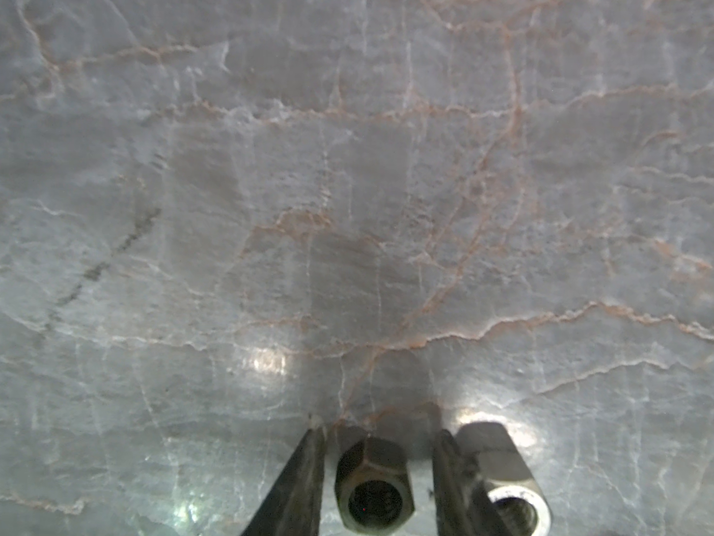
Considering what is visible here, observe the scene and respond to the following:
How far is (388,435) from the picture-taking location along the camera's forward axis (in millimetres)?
95

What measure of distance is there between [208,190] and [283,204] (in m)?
0.02

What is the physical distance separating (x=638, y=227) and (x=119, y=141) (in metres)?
0.13

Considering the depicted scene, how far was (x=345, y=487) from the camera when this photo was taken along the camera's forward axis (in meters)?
0.09

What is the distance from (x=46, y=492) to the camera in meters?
0.10

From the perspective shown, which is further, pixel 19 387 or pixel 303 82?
pixel 19 387

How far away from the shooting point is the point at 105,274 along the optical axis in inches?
3.50

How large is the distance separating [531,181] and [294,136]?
0.06 metres

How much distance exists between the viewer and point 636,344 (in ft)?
0.28

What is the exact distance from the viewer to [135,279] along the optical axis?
89 mm

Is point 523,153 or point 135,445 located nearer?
point 523,153

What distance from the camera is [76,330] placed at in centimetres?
9.3

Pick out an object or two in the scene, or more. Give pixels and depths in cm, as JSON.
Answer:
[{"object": "silver nut", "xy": [372, 490], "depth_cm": 9.1}]

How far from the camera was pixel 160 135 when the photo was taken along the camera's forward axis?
80 millimetres

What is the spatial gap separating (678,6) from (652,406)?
96mm

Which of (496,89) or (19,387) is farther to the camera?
(19,387)

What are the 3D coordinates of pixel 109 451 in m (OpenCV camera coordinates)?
(-0.073, 0.050, 0.100)

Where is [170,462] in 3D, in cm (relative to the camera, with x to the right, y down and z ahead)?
(-5.5, 5.4, 10.0)
